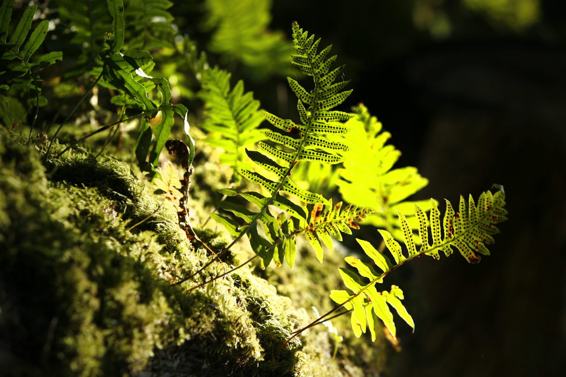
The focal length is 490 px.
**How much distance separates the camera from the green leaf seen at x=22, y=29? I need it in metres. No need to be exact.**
0.37 m

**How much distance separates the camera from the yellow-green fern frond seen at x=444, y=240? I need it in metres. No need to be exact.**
0.38 m

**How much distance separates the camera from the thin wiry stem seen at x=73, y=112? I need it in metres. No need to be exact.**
0.38 m

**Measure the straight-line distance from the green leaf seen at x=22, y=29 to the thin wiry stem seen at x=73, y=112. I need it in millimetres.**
73 mm

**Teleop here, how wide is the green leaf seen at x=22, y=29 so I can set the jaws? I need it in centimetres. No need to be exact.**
1 cm

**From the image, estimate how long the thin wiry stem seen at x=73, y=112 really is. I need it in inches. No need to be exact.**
3 in

